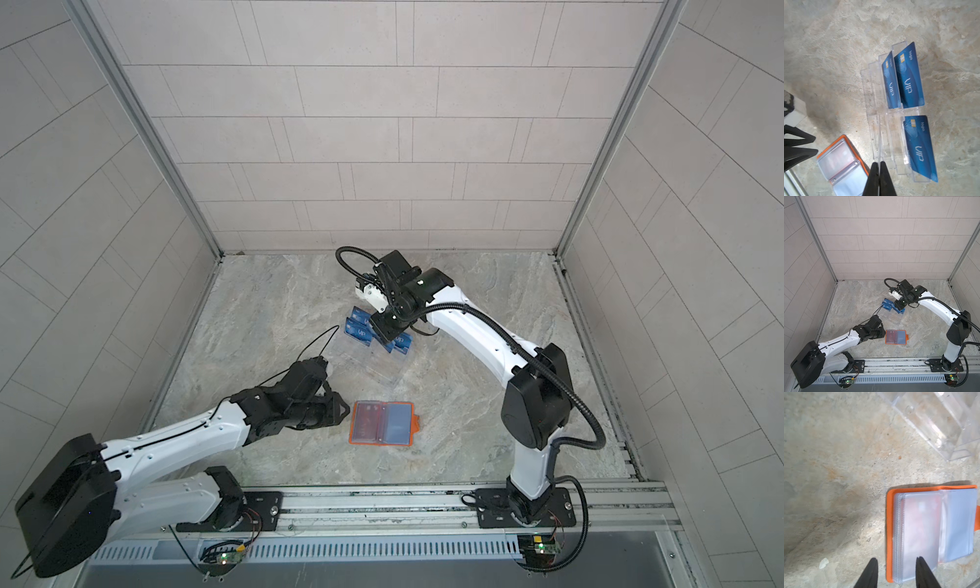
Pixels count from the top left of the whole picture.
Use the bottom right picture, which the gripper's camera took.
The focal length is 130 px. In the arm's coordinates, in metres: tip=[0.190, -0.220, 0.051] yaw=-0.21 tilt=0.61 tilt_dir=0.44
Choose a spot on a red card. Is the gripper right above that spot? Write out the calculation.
Red card: at (919, 526)
Spot straight below the gripper: (872, 536)
Error right in the picture ~ 0.051 m
Error up in the picture ~ 0.005 m
Picture right, in the arm's axes = (cos(yaw), sin(yaw)) = (cos(-0.21), sin(-0.21)) = (0.978, -0.208)
Picture up, in the arm's axes = (-sin(yaw), cos(yaw)) = (0.208, 0.978)
Move = error right * picture right + error up * picture up = 0.051 * (0.978, -0.208) + 0.005 * (0.208, 0.978) = (0.051, -0.006) m
New position = tip + move = (0.190, -0.220) + (0.051, -0.006) = (0.241, -0.226) m
Length of the move = sqrt(0.051**2 + (-0.006)**2) = 0.051 m
Lined up (within 0.02 m)? 0.051 >= 0.02, so no
